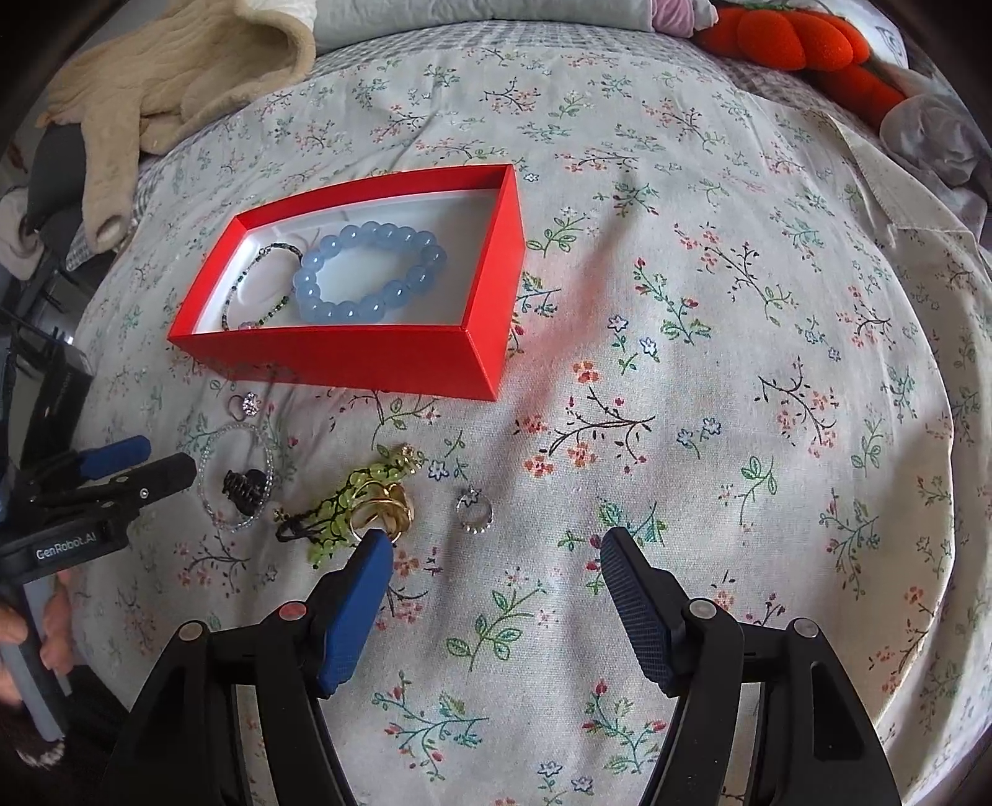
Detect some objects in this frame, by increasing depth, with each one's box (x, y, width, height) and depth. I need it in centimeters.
red box: [168, 165, 357, 236]; 12.9 cm
blue bead bracelet: [293, 221, 154, 103]; 13.7 cm
gold ring: [348, 482, 66, 61]; 15.0 cm
silver ring: [456, 487, 38, 47]; 15.5 cm
black hair clip: [222, 468, 44, 48]; 16.7 cm
silver ring: [228, 392, 34, 30]; 18.9 cm

